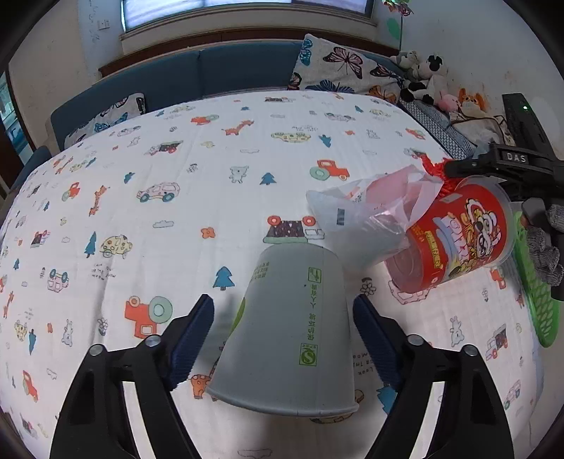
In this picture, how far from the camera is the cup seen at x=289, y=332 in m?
Depth: 0.083 m.
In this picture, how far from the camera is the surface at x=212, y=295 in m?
Depth: 0.150 m.
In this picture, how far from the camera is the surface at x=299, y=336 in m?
Depth: 0.082 m.
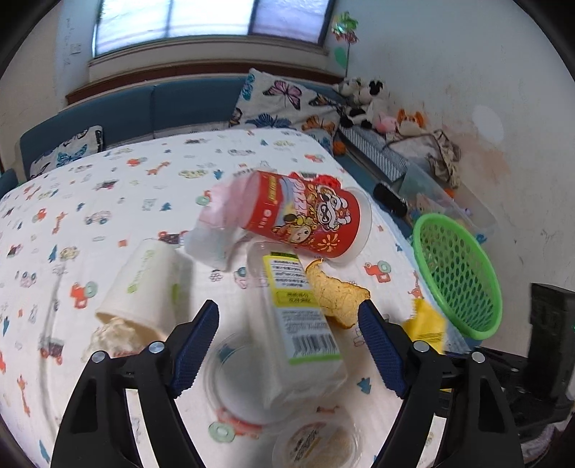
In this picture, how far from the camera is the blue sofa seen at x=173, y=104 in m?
Depth: 0.870 m.
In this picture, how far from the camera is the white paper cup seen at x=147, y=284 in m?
Depth: 0.147 m.
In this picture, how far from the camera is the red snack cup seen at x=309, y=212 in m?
Depth: 0.191 m.
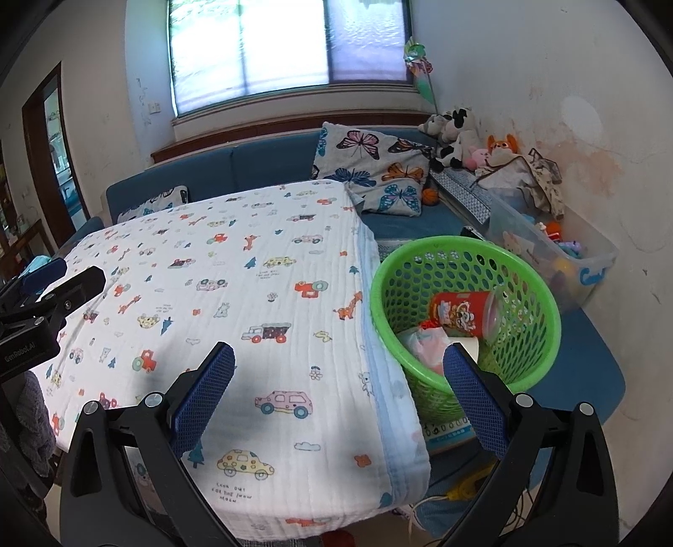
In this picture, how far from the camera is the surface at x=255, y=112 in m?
Depth: 1.693 m.
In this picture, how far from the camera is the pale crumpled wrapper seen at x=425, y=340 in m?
Depth: 0.354 m.
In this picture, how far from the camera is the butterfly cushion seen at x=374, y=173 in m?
Depth: 1.196 m.
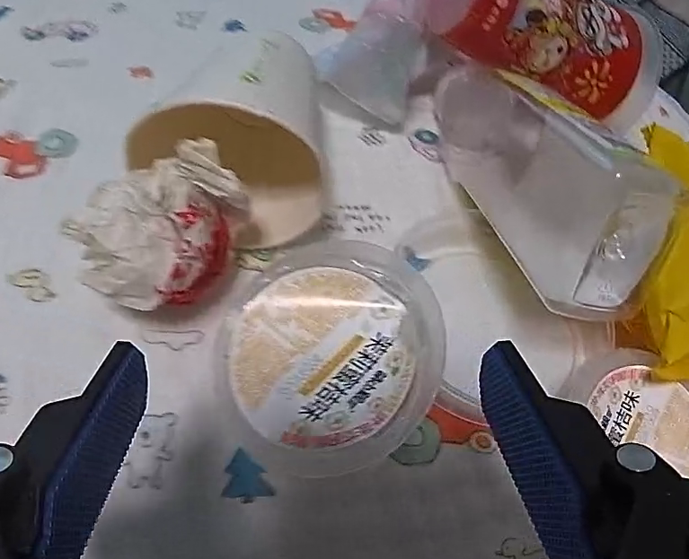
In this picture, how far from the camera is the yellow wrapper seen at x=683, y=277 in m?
Depth: 0.164 m.
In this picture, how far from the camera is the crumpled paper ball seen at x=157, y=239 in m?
Depth: 0.161 m.
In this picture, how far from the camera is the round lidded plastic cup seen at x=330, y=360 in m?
Depth: 0.156 m.
